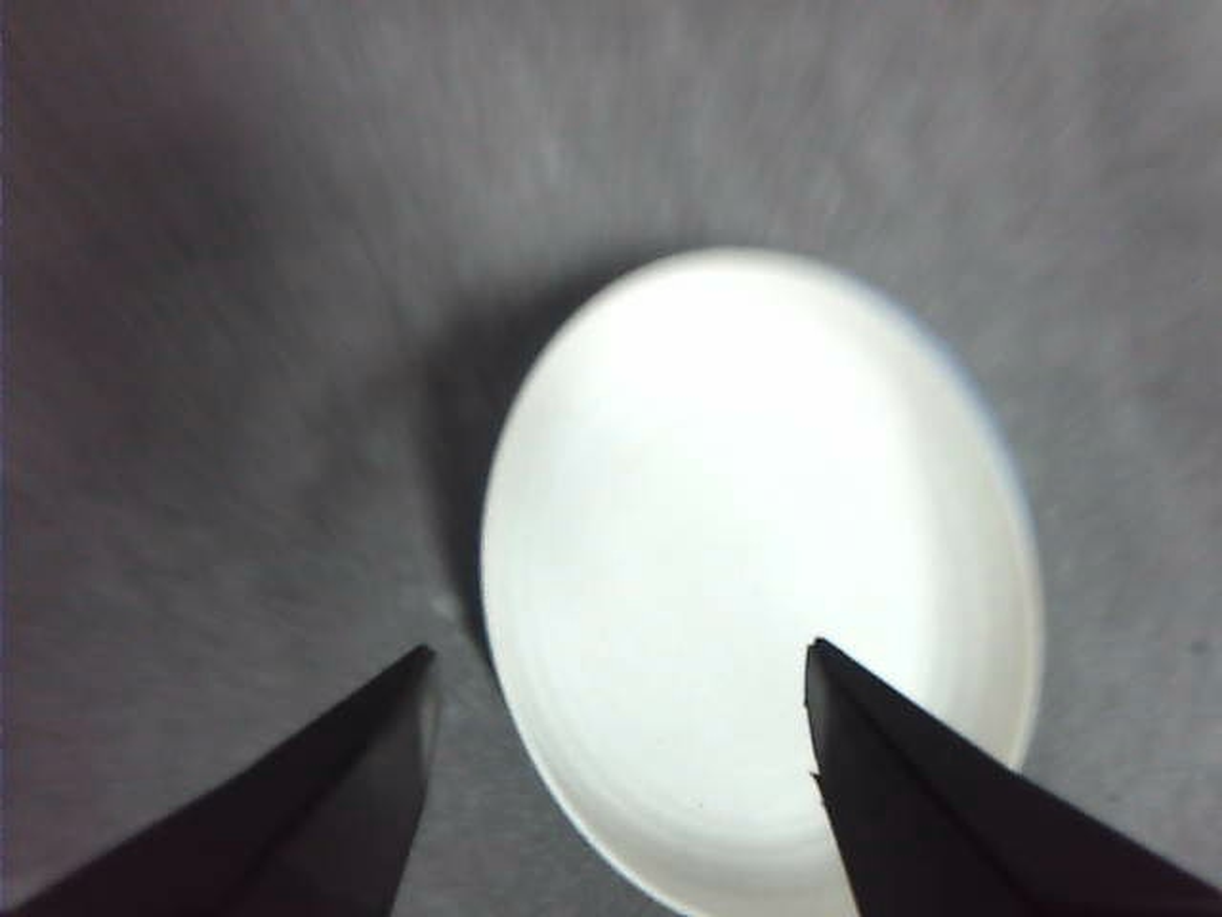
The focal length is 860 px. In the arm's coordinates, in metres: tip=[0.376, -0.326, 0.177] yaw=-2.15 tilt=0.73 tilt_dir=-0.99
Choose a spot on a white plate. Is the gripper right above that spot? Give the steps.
White plate: at (753, 575)
Going straight down, the gripper lands at: (460, 699)
Gap right in the image ≈ 0.096 m
Gap up in the image ≈ 0.041 m
Image right, in the arm's axes = (cos(yaw), sin(yaw)) = (cos(-2.15), sin(-2.15)) = (-0.547, -0.837)
Image up, in the arm's axes = (-sin(yaw), cos(yaw)) = (0.837, -0.547)
Move = gap right × image right + gap up × image up = 0.096 × (-0.547, -0.837) + 0.041 × (0.837, -0.547) = (-0.018, -0.103) m
New position = tip + move = (0.376, -0.326) + (-0.018, -0.103) = (0.358, -0.429) m
Length of the move = √((-0.018)² + (-0.103)²) = 0.105 m
Lined up (within 0.02 m)? 0.105 ≥ 0.02, so no
